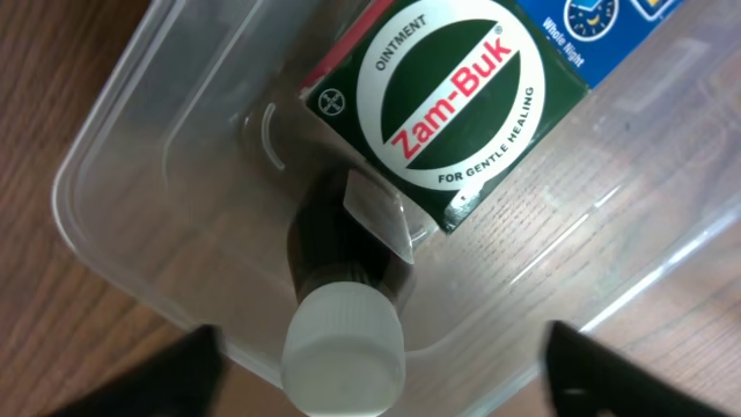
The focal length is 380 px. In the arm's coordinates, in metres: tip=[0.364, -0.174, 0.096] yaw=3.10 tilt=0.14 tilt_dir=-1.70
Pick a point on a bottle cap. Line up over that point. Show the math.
Bottle cap: at (343, 372)
Where the gripper would land: (369, 342)
Gap right in the image ≈ -0.005 m
Gap up in the image ≈ 0.000 m
Image right, in the arm's axes = (cos(yaw), sin(yaw)) = (cos(3.10), sin(3.10)) = (-0.999, 0.042)
Image up, in the arm's axes = (-sin(yaw), cos(yaw)) = (-0.042, -0.999)
Move = gap right × image right + gap up × image up = -0.005 × (-0.999, 0.042) + 0.000 × (-0.042, -0.999) = (0.005, 0.000) m
Target = tip + move = (0.364, -0.174) + (0.005, 0.000) = (0.369, -0.174) m
Distance to move = √(0.005² + 0.000²) = 0.005 m
Lined up before the move (within 0.02 m)? 0.005 < 0.02, so yes
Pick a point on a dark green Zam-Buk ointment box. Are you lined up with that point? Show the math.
Dark green Zam-Buk ointment box: at (448, 87)
Where the gripper would land: (369, 342)
Gap right in the image ≈ 0.022 m
Gap up in the image ≈ 0.062 m
Image right, in the arm's axes = (cos(yaw), sin(yaw)) = (cos(3.10), sin(3.10)) = (-0.999, 0.042)
Image up, in the arm's axes = (-sin(yaw), cos(yaw)) = (-0.042, -0.999)
Move = gap right × image right + gap up × image up = 0.022 × (-0.999, 0.042) + 0.062 × (-0.042, -0.999) = (-0.025, -0.061) m
Target = tip + move = (0.364, -0.174) + (-0.025, -0.061) = (0.339, -0.235) m
Distance to move = √((-0.025)² + (-0.061)²) = 0.066 m
Lined up (within 0.02 m)? 0.066 ≥ 0.02, so no
